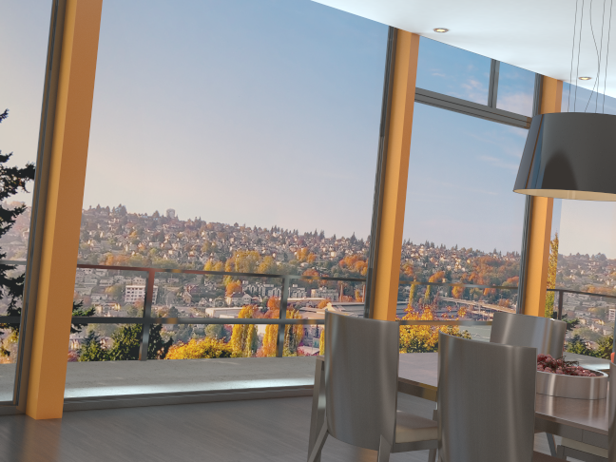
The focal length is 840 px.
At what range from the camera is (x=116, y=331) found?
19.1 ft

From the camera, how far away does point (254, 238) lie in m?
6.56

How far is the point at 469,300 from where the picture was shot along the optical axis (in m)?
8.33

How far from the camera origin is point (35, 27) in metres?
5.32

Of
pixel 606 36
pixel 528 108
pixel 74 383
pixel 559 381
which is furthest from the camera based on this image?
pixel 528 108

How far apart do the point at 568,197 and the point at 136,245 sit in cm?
302

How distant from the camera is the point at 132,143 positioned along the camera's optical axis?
582 cm

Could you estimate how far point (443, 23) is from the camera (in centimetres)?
693

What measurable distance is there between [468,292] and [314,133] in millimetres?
2485

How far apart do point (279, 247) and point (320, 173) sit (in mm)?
734

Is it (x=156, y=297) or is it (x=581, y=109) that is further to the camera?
(x=581, y=109)

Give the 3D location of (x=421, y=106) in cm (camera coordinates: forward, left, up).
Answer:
(774, -104, 114)

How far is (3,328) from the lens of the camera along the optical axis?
5295 millimetres

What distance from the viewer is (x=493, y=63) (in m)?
8.37

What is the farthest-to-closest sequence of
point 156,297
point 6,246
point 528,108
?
point 528,108, point 156,297, point 6,246

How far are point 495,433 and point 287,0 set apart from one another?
4362mm

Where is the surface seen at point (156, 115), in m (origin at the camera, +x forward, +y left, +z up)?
(5.93, 1.08, 0.82)

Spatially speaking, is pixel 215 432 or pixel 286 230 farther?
pixel 286 230

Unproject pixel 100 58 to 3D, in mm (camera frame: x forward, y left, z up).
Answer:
(5624, 1408, 1169)

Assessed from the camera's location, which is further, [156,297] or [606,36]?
[606,36]

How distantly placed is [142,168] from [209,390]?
1761 mm

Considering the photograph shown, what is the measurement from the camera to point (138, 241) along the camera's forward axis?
5.90 meters

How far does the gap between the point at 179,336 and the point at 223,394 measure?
62 centimetres
